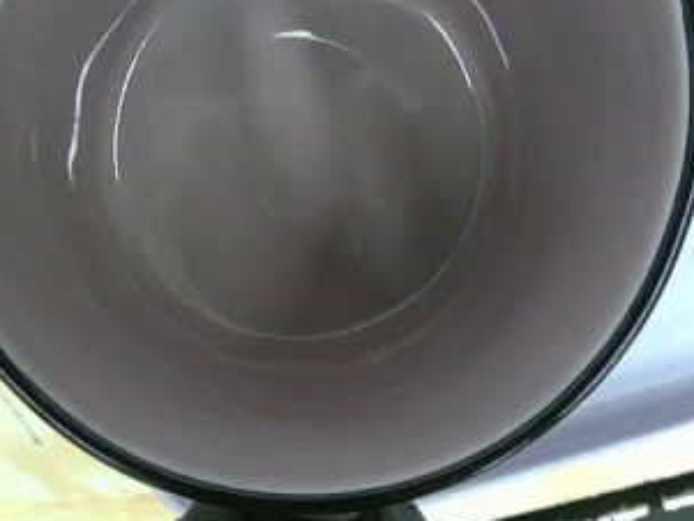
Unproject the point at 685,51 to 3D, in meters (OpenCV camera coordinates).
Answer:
(0.037, -0.023, 0.103)

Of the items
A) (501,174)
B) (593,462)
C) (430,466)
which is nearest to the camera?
(430,466)

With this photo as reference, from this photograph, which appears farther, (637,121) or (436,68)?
(436,68)

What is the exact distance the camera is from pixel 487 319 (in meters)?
0.134

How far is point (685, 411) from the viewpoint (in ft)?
0.757

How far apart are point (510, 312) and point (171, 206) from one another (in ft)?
0.188

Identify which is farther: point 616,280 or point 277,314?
point 277,314

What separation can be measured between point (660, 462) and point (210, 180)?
0.499 ft

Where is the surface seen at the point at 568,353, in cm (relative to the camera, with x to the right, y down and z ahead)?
(2.6, 1.1, 10.7)

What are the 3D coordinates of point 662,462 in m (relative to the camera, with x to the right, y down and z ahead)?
(0.084, 0.054, 0.237)

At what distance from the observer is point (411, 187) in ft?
0.496

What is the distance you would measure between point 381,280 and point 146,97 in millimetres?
48

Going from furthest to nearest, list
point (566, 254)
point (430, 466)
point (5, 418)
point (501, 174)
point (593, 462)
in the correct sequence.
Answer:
point (593, 462) → point (5, 418) → point (501, 174) → point (566, 254) → point (430, 466)

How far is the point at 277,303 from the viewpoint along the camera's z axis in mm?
153

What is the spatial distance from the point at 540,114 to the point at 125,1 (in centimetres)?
6.0

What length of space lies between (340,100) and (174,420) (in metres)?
0.063

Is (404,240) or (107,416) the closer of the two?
(107,416)

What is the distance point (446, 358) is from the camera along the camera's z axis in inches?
5.27

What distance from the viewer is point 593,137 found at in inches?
4.71

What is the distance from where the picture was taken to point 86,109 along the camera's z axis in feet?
0.431

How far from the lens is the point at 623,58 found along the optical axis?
0.370 feet

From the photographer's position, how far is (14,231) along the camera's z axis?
0.364ft

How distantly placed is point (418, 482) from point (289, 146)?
0.069m
